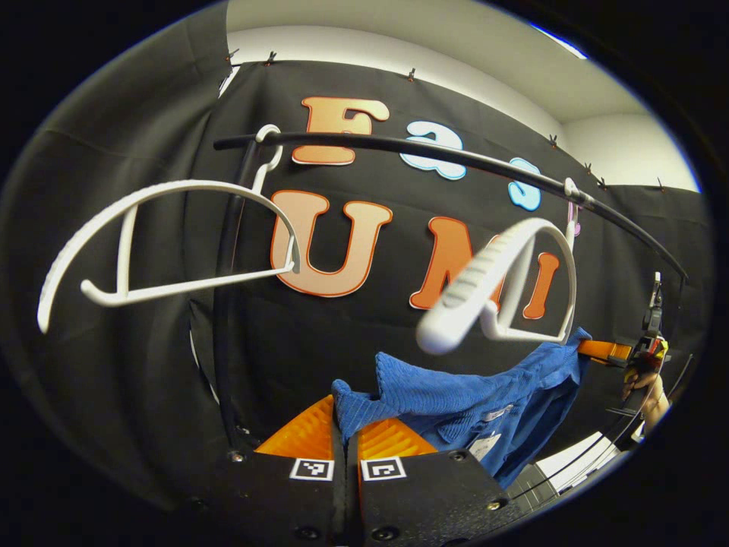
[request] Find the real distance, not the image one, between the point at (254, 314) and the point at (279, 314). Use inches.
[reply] Around 2.9 inches, point to point.
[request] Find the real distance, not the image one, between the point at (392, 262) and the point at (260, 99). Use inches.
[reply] Around 28.3 inches, point to point.
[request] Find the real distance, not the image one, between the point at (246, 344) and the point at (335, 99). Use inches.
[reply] Around 35.6 inches, point to point.
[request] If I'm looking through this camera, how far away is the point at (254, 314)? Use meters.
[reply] Depth: 0.643 meters.
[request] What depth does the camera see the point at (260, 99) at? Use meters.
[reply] Approximately 0.515 meters.
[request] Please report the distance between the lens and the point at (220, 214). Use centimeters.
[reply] Close to 56.7 centimeters.
